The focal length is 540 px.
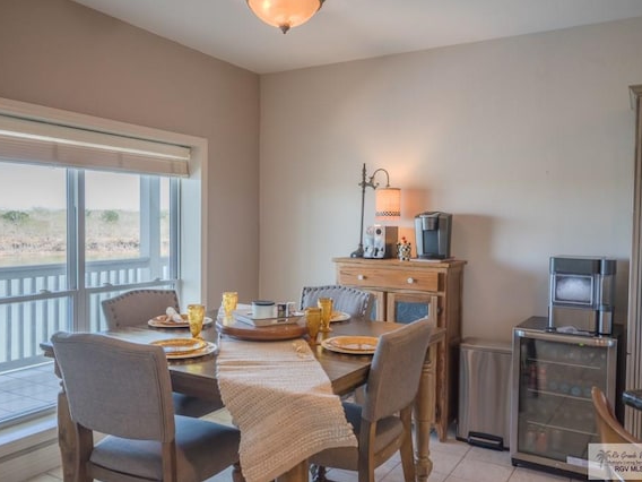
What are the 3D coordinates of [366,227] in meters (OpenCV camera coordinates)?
(0.35, -0.10, 4.09)

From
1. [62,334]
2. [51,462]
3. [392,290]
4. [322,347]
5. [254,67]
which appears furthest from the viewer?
[254,67]

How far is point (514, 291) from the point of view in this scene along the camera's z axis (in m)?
3.58

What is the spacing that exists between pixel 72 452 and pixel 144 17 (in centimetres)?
250

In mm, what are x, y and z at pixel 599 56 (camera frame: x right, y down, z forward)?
(1704, -1131, 3318)

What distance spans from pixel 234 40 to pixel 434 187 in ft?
5.69

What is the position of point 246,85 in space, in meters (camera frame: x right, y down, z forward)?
(-0.61, -1.29, 4.43)

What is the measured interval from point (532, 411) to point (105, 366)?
248 centimetres

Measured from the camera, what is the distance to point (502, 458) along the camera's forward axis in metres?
3.24

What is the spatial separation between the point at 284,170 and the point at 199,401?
92.3 inches

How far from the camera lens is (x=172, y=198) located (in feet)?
13.3

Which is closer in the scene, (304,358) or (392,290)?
(304,358)

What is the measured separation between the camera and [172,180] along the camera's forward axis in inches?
159

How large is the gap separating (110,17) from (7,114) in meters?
0.92

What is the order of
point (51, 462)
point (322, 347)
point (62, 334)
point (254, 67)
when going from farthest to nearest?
1. point (254, 67)
2. point (51, 462)
3. point (322, 347)
4. point (62, 334)

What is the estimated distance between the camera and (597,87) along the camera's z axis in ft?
10.9

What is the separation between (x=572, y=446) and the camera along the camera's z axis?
307cm

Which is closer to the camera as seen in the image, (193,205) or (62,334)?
(62,334)

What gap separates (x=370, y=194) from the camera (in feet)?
13.5

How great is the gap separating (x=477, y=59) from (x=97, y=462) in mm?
3277

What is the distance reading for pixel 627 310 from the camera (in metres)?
2.99

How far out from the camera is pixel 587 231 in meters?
3.36

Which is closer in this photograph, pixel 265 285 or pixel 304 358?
pixel 304 358
